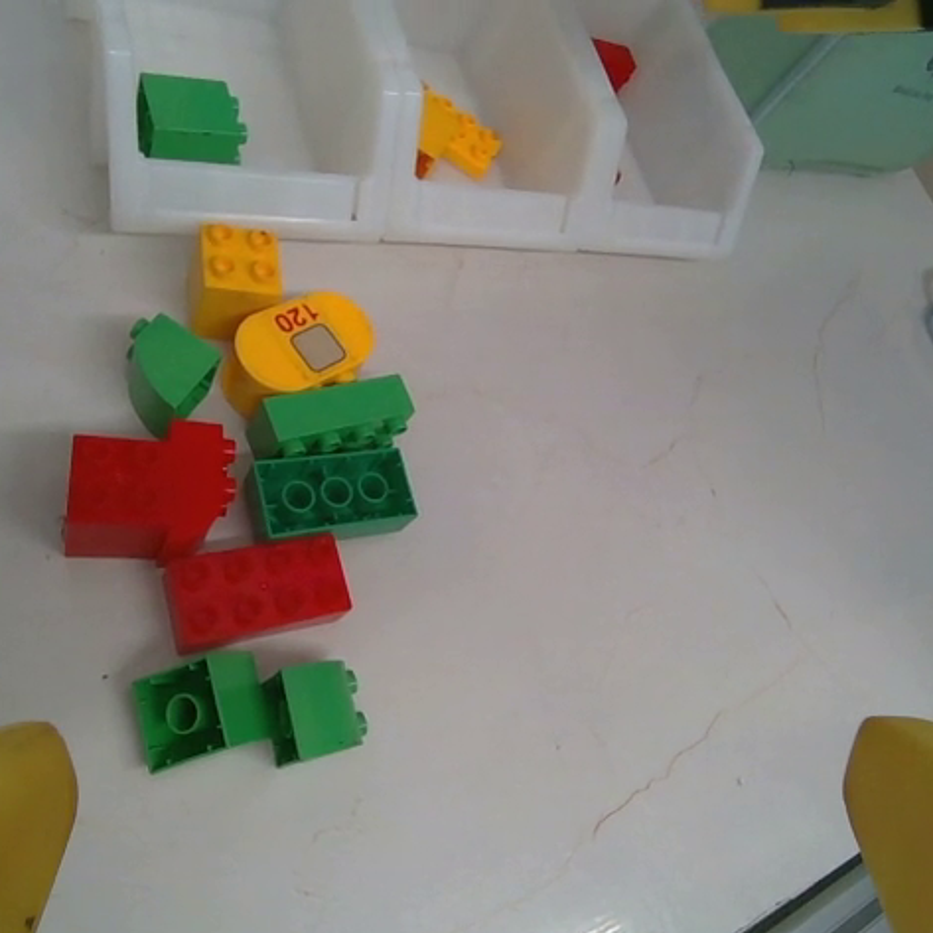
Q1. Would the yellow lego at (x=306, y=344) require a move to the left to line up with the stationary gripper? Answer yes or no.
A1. No.

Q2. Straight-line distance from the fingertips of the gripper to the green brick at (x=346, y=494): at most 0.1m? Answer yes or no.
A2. No.

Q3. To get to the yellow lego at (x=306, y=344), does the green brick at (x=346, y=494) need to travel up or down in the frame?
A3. up

